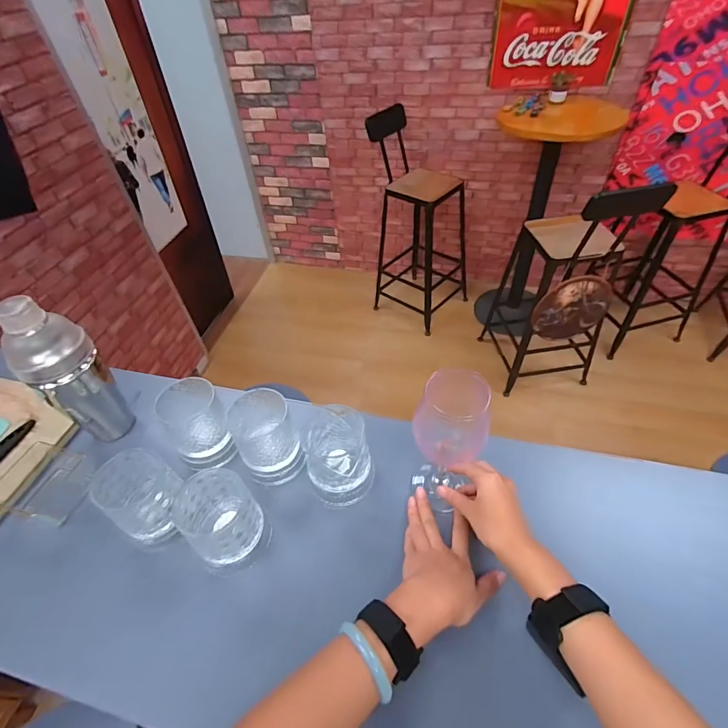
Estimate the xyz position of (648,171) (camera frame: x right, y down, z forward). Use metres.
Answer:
(1.309, -0.885, 1.867)

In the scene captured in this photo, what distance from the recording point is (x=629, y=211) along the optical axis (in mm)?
1248

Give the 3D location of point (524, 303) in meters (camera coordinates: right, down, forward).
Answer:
(0.863, -0.325, 2.184)

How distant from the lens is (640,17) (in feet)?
4.873

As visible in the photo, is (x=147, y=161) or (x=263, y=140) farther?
(x=263, y=140)

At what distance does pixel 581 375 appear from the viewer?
6.196ft

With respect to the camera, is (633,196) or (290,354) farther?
(290,354)

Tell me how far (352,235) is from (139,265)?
1.276m

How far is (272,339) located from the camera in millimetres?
2118

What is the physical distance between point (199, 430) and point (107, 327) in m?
1.167

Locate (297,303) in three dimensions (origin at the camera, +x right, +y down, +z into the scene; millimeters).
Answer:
(-369, -332, 2231)

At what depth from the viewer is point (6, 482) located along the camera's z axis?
0.509m

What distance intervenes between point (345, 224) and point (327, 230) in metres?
0.118

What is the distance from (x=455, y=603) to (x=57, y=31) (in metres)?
1.904

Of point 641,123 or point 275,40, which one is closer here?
point 641,123

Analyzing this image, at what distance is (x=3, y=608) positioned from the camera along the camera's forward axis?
1.540 ft

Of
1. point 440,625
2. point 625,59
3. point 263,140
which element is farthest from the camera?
point 263,140

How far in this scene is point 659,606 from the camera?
1183 millimetres

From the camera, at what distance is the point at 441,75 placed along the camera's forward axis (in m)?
1.821

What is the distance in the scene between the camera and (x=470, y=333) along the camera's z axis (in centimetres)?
218.7

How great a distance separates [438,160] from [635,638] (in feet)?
6.852

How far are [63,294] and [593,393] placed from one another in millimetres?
2200

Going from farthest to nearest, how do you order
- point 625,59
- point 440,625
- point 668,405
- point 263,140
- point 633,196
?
point 263,140 > point 668,405 > point 625,59 > point 633,196 > point 440,625
